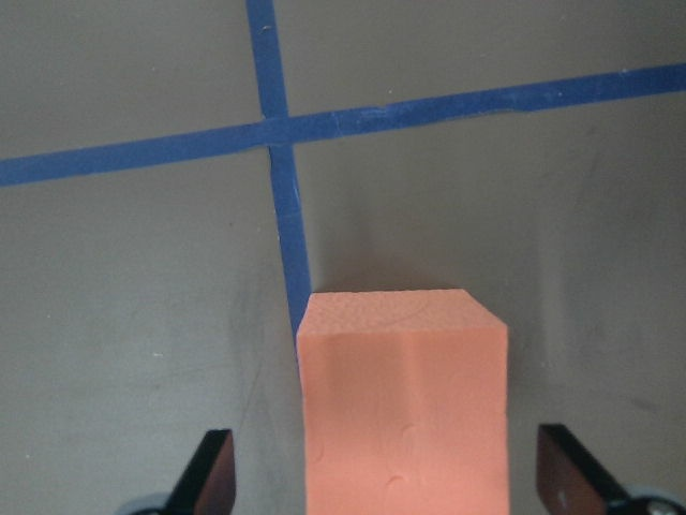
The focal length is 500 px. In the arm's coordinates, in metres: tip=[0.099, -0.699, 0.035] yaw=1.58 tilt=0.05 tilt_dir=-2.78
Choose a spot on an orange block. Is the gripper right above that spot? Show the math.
Orange block: pixel (403, 369)
Going straight down, the gripper lands at: (382, 439)
Error right in the image ≈ 0.005 m
Error up in the image ≈ 0.029 m
Image right, in the arm's axes = (cos(yaw), sin(yaw)) = (cos(1.58), sin(1.58)) = (-0.009, 1.000)
Image up, in the arm's axes = (-sin(yaw), cos(yaw)) = (-1.000, -0.009)
Move = error right · image right + error up · image up = 0.005 · (-0.009, 1.000) + 0.029 · (-1.000, -0.009) = (-0.029, 0.005) m
Target = tip + move = (0.099, -0.699) + (-0.029, 0.005) = (0.070, -0.694) m
Length of the move = √((-0.029)² + 0.005²) = 0.029 m
Lined up (within 0.02 m)? 0.029 ≥ 0.02, so no
